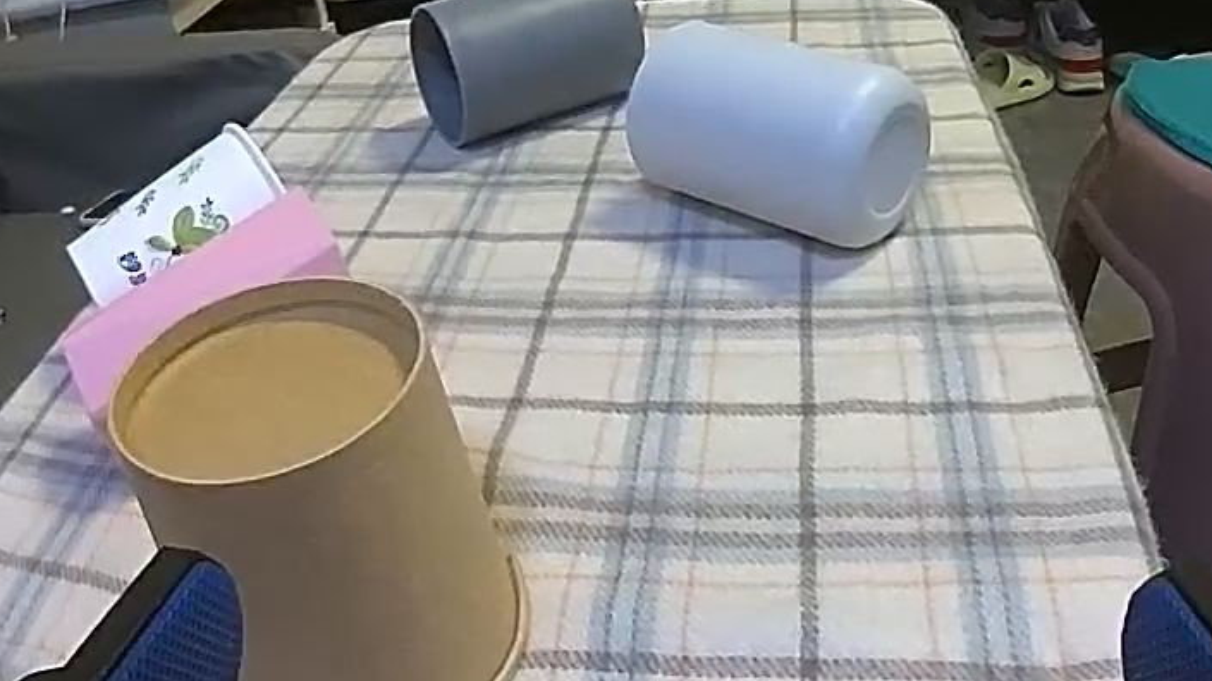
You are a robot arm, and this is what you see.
**Question:** If the brown cup at (281, 432) gets picked up only if it is not farther from the camera than the grey tube-like cup at (501, 59), does the brown cup at (281, 432) get picked up?
[a] no [b] yes
**Answer:** b

**Question:** Suppose the brown cup at (281, 432) gets flicked horizontally so it leaves the picture as soon as possible. Does it go right or left?
[a] left [b] right
**Answer:** a

**Question:** Suppose a sheet of paper hides the photo's right half. Would most of the brown cup at (281, 432) be hidden?
[a] yes [b] no
**Answer:** b

**Question:** If you convert top-origin pixel y to y-up coordinates using y' = height - y, which has the smaller y', the brown cup at (281, 432) or the grey tube-like cup at (501, 59)?
[a] the grey tube-like cup [b] the brown cup
**Answer:** b

